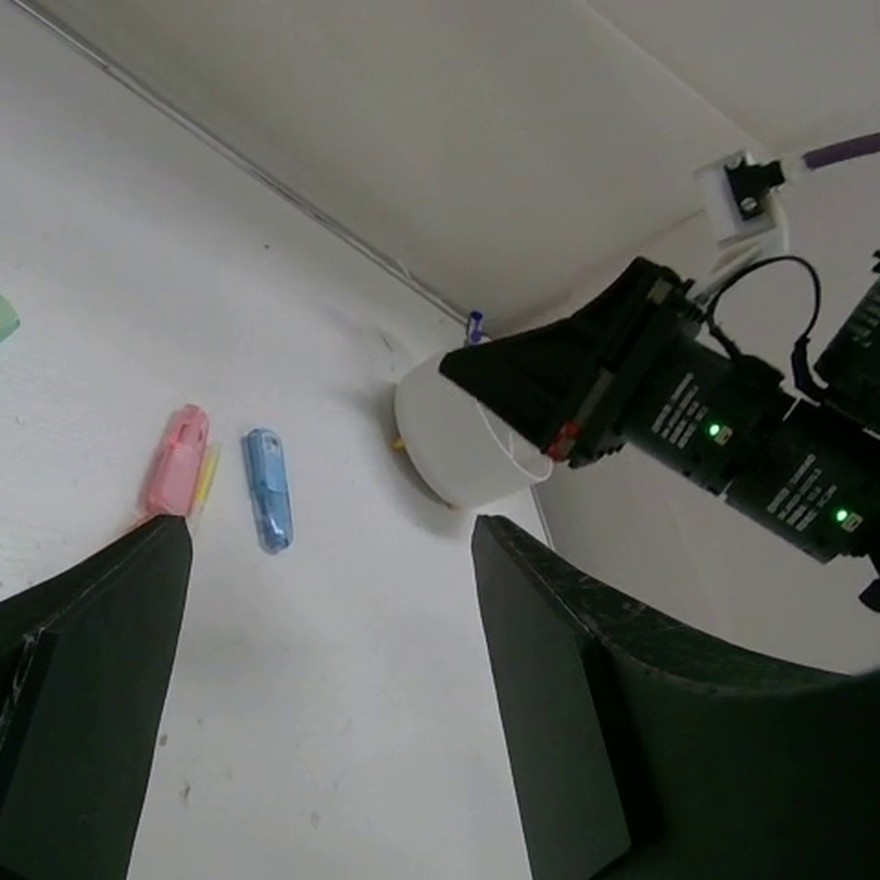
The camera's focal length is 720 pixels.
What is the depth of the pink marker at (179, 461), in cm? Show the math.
Actual size ≈ 2.5 cm
Opposite edges: (156, 456), (199, 467)
Size in pixels = √((199 - 156)² + (467 - 456)²) = 44 px
Distance from the camera = focal length × actual size / size in pixels = 720 × 2.5 / 44 = 40.9 cm
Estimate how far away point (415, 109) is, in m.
0.689
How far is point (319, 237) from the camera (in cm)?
71.8
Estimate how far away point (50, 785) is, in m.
0.085
